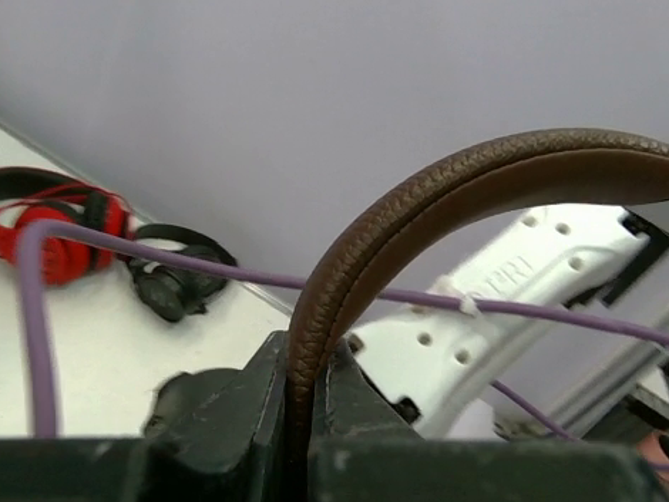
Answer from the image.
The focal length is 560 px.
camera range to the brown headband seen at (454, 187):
11.3 centimetres
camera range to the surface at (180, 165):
80.3 centimetres
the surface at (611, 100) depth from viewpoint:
62.4 centimetres
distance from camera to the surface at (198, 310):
68.8 centimetres
